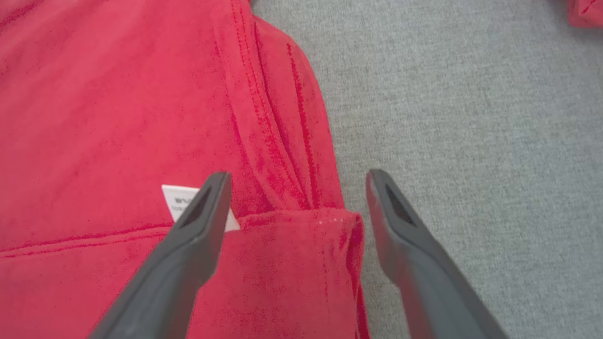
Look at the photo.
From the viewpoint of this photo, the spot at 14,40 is 213 mm away.
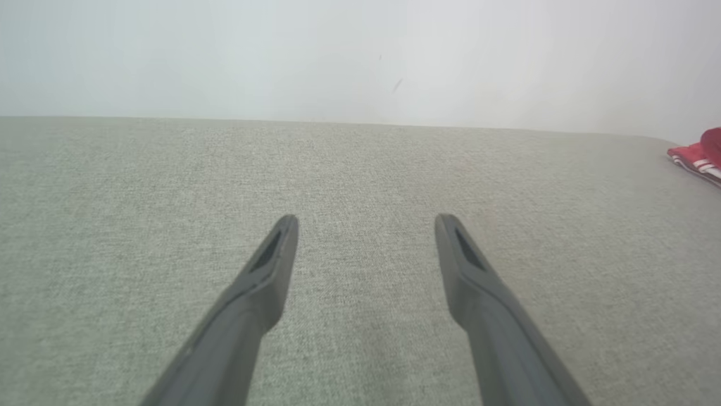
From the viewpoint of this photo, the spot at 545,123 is 616 mm away.
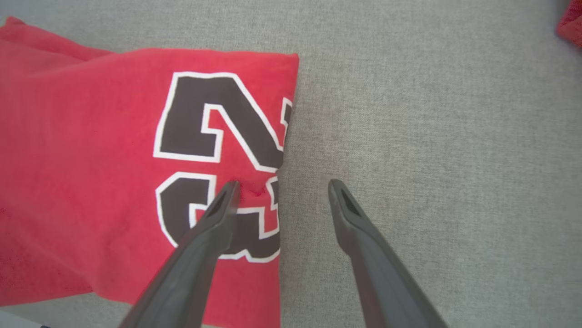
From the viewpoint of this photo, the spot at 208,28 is 154 mm away.
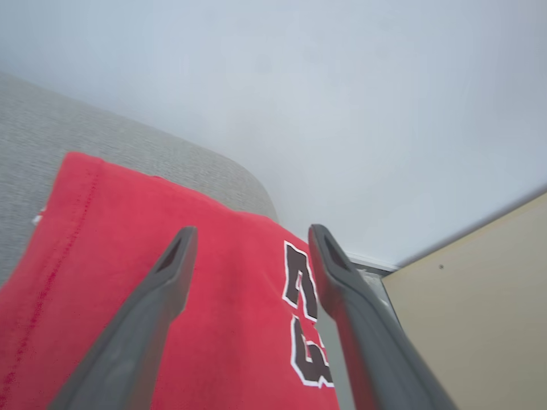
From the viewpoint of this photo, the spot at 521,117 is 509 mm away.
